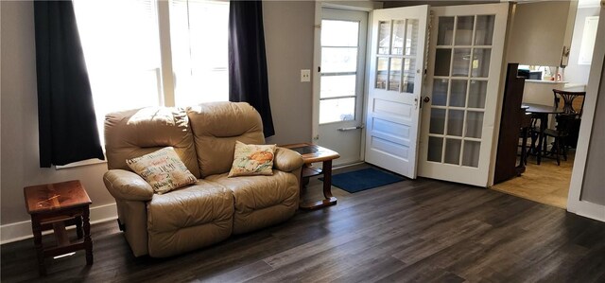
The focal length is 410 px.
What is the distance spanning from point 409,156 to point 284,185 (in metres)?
1.92

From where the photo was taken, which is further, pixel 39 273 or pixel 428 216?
pixel 428 216

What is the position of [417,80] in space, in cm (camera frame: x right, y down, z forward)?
(122, -64, 431)

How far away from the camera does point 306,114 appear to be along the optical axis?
14.5ft

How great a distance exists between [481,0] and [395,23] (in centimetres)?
88

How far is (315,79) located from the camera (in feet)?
14.4

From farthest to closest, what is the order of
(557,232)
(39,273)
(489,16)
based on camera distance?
(489,16)
(557,232)
(39,273)

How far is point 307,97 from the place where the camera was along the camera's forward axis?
14.4 ft

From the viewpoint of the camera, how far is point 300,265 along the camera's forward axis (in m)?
2.70

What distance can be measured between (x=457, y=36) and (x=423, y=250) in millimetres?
2348

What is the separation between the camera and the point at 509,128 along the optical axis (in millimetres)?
4395

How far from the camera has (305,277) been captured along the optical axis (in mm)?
2549

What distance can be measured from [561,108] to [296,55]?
4119 millimetres

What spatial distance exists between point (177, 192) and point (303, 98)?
1961 millimetres

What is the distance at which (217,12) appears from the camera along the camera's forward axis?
3.63 metres

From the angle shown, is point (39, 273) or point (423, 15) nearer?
point (39, 273)

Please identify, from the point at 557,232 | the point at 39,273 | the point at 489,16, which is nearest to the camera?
the point at 39,273

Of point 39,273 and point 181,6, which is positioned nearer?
point 39,273

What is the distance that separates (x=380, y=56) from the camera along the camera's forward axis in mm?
4672

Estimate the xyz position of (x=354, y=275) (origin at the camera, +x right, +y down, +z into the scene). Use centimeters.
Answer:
(33, 85, 258)

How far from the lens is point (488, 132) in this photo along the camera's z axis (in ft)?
13.7

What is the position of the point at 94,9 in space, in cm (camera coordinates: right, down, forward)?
(-155, -98, 302)

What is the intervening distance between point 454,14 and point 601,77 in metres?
1.41
